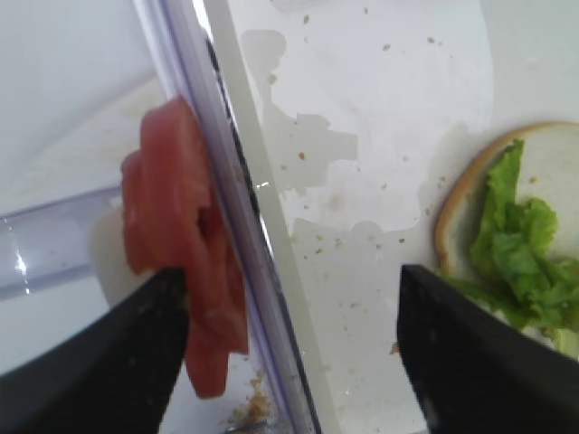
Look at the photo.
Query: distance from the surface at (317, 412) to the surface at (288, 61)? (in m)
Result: 0.171m
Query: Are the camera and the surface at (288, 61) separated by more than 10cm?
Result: Yep
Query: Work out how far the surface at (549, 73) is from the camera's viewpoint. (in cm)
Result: 18.6cm
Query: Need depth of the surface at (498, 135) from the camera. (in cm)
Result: 19.1cm
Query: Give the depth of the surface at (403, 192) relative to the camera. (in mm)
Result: 195mm
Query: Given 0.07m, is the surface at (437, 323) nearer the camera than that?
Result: Nope
